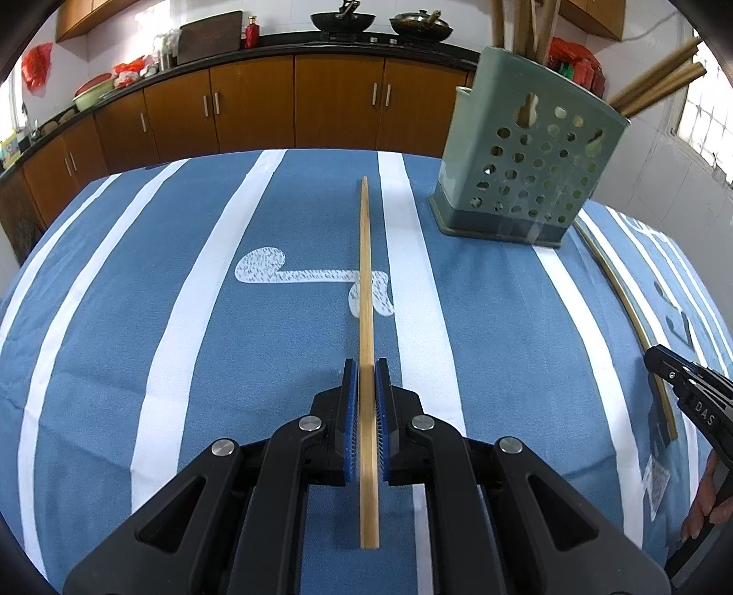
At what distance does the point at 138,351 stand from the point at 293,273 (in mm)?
107

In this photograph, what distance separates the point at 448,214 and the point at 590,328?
14.0 centimetres

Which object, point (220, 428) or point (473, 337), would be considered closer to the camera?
point (220, 428)

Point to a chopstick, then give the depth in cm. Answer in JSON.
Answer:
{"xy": [365, 274], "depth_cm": 16.5}

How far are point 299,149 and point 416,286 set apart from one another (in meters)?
0.225

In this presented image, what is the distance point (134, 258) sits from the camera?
0.164 metres

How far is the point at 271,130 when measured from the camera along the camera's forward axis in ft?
3.516

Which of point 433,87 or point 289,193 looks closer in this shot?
point 289,193

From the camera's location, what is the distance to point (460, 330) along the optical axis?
0.497 ft

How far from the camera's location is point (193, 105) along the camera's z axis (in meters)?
0.879

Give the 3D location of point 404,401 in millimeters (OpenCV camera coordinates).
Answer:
(12, 34, 89)

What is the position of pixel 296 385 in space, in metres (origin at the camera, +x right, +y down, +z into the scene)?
(-0.032, 0.041, 0.124)

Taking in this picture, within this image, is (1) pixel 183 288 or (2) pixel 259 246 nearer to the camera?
(1) pixel 183 288

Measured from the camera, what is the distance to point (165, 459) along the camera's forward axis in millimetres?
89

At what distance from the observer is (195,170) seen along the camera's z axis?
0.250 m

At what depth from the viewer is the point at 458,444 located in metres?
0.065

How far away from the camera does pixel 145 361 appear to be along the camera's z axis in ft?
0.385

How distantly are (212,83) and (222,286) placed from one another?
1.277 meters
